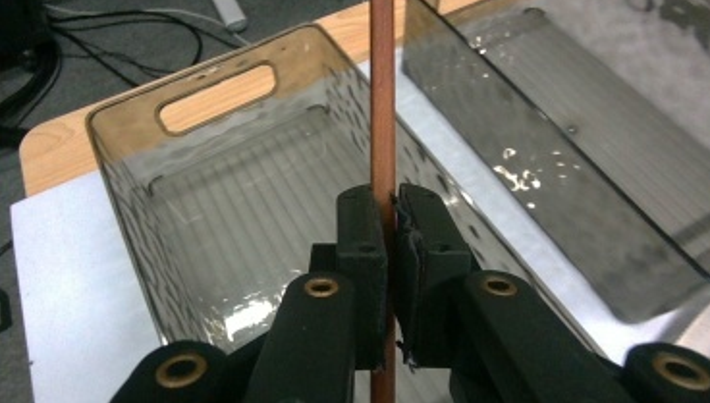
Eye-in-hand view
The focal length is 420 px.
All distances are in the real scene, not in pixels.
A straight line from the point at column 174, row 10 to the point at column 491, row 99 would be 57.6 inches long.
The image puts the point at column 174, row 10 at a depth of 55.6 inches.
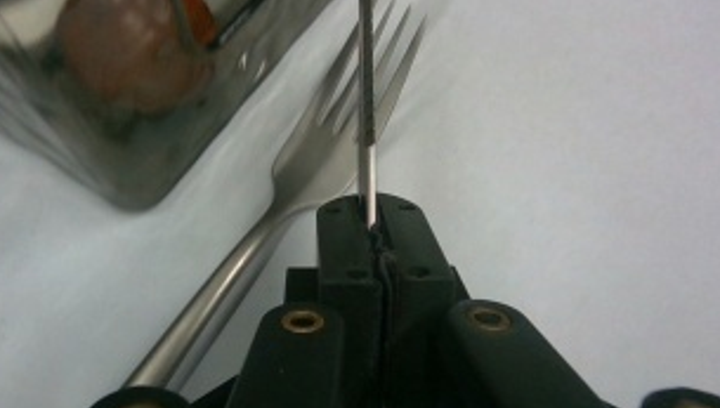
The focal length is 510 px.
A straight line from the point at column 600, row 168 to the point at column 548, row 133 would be 0.7 inches long.
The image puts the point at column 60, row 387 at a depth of 4.6 inches.
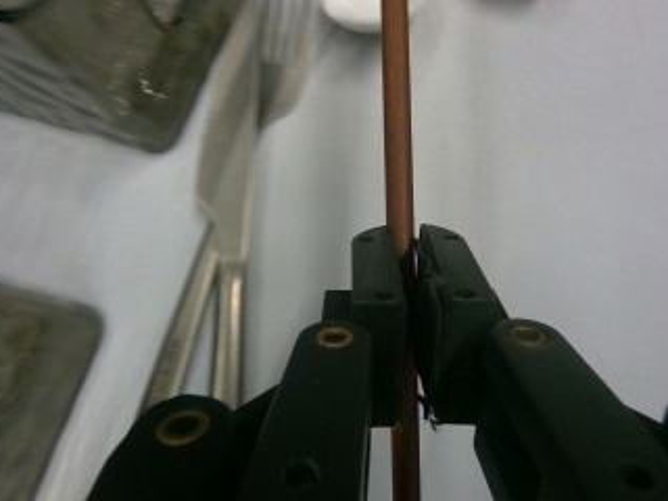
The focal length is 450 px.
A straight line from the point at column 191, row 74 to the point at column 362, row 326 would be 6.0 inches long.
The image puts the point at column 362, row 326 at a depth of 3.0 inches.
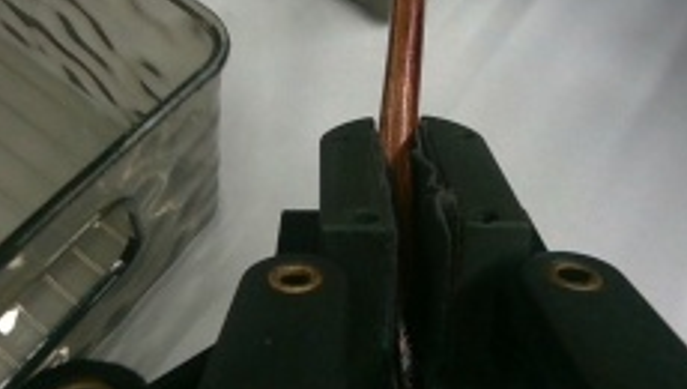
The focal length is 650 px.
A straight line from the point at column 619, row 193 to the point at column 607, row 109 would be 1.3 inches long.
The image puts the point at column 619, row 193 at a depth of 8.6 inches.
